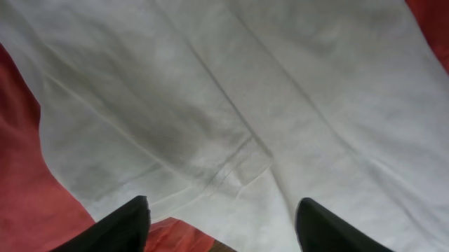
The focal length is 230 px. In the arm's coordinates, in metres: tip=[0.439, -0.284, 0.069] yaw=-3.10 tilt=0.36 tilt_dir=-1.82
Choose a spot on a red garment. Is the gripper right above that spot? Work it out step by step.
Red garment: pixel (428, 20)
Going straight down, the gripper lands at: (213, 172)
Error right in the image ≈ 0.132 m
Error up in the image ≈ 0.097 m
Image right, in the arm's axes = (cos(yaw), sin(yaw)) = (cos(-3.10), sin(-3.10)) = (-0.999, -0.042)
Image up, in the arm's axes = (-sin(yaw), cos(yaw)) = (0.042, -0.999)
Move = error right × image right + error up × image up = 0.132 × (-0.999, -0.042) + 0.097 × (0.042, -0.999) = (-0.128, -0.102) m
Target = tip + move = (0.439, -0.284) + (-0.128, -0.102) = (0.311, -0.386) m
Distance to move = √((-0.128)² + (-0.102)²) = 0.164 m
Lined up (within 0.02 m)? 0.164 ≥ 0.02, so no
